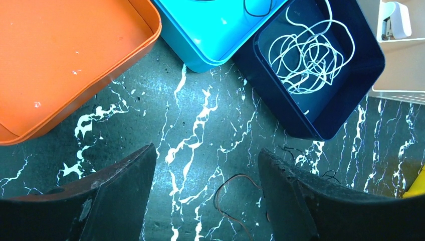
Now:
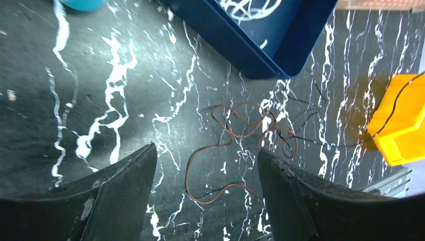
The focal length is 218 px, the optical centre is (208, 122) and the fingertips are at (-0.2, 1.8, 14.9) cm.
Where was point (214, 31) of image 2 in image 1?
[272, 97]
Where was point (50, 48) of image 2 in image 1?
[173, 90]
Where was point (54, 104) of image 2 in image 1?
[164, 123]
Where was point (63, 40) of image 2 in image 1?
[180, 87]
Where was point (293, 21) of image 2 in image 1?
[331, 100]
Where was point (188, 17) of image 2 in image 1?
[256, 85]
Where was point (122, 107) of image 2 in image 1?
[200, 135]
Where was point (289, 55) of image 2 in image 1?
[326, 124]
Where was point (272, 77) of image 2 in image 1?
[309, 137]
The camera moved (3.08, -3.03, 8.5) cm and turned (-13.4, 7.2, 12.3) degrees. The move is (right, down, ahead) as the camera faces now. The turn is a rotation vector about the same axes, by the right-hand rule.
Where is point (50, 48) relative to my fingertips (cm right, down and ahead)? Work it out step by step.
Match in image 1: (173, 90)
Lens distortion: small
With the camera's turn undone = (173, 90) rotated by (13.4, -7.2, -12.3) degrees = (129, 46)
Disparity in x = 129 - 50 = 79 px
Pixels from centre = 129 - 208 = -79 px
Depth = (focal length · move right - pixels from centre · move ahead) / disparity = (218 · 3.08 - (-79) · 8.5) / 79 = (671.44 - (-671.5)) / 79 = 1342.94 / 79 = 17.0 cm
Right of the camera ≈ -12.5 cm
Down from the camera ≈ -5.9 cm
From the fingertips = (right, down, depth) - fingertips = (-12.5, -5.9, 17.0) - (-0.2, 1.8, 14.9) = (-12.3, -7.7, 2.1) cm
Would the fingertips close on that exact spot? no
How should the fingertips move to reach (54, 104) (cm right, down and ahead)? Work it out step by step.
Match in image 1: (164, 123)
Lens distortion: small
With the camera's turn undone = (164, 123) rotated by (13.4, -7.2, -12.3) degrees = (129, 84)
Disparity in x = 129 - 54 = 75 px
Pixels from centre = 129 - 208 = -79 px
Depth = (focal length · move right - pixels from centre · move ahead) / disparity = (218 · 3.08 - (-79) · 8.5) / 75 = (671.44 - (-671.5)) / 75 = 1342.94 / 75 = 17.9 cm
Right of the camera ≈ -12.9 cm
Down from the camera ≈ -1.5 cm
From the fingertips = (right, down, depth) - fingertips = (-12.9, -1.5, 17.9) - (-0.2, 1.8, 14.9) = (-12.7, -3.3, 3.0) cm
Would the fingertips close on that exact spot? no
